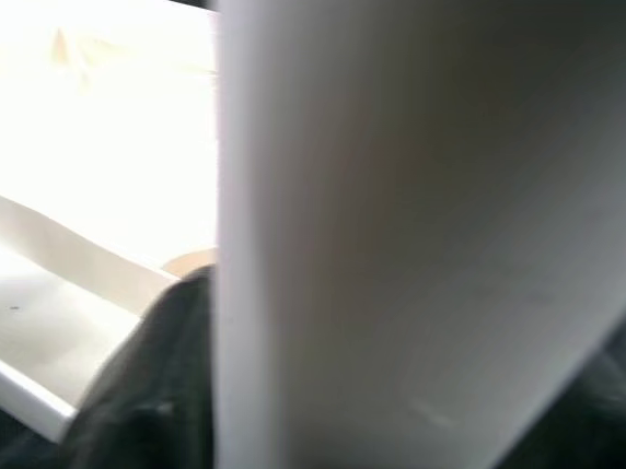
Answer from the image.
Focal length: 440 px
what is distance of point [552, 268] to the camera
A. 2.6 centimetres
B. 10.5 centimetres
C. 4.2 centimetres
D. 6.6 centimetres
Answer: D. 6.6 centimetres
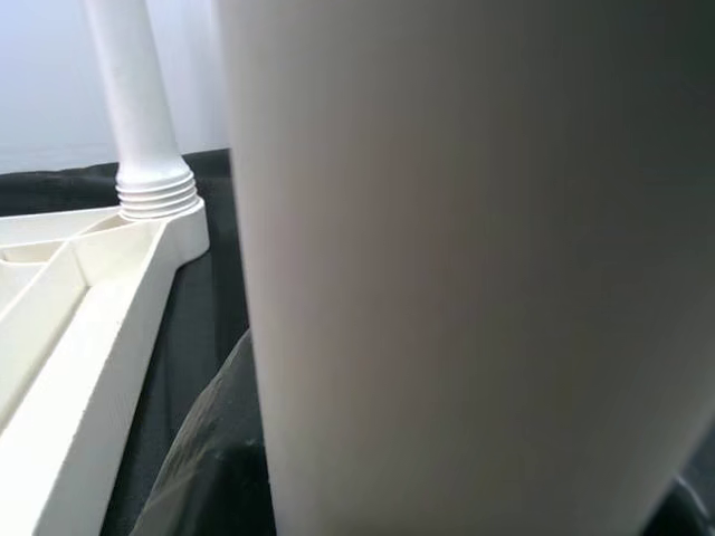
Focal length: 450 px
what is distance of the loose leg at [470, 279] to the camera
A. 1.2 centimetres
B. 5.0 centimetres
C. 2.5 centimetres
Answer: B. 5.0 centimetres
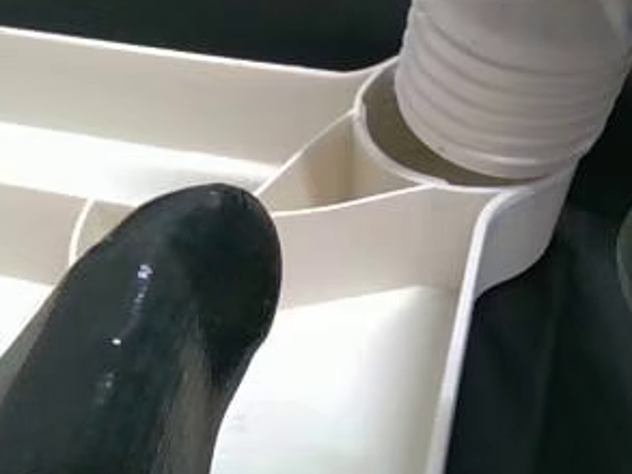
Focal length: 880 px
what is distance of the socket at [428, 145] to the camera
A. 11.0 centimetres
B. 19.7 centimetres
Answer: B. 19.7 centimetres
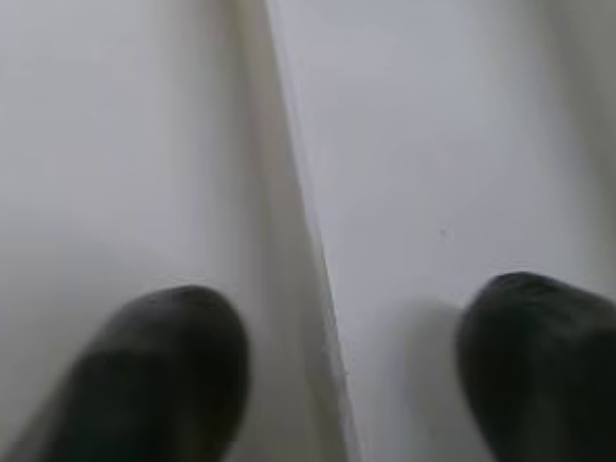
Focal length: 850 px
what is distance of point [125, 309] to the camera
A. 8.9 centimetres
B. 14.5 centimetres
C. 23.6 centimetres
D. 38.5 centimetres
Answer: A. 8.9 centimetres
